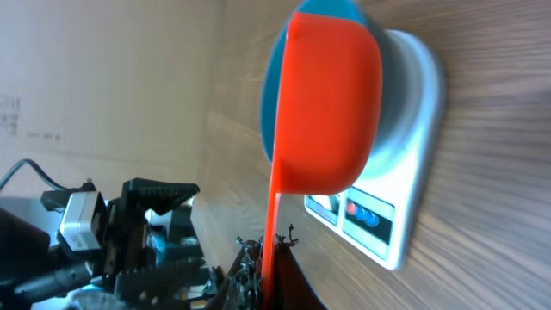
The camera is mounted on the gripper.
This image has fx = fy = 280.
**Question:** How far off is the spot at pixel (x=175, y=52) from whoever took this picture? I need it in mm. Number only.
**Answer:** 888

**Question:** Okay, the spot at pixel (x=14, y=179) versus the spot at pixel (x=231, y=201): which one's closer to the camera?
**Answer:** spot at pixel (x=231, y=201)

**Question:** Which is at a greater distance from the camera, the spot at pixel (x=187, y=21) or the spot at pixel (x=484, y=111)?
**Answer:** spot at pixel (x=187, y=21)

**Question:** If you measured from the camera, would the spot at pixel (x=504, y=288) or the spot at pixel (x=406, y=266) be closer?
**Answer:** spot at pixel (x=504, y=288)

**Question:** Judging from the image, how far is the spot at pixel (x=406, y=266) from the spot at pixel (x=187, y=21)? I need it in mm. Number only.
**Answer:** 894

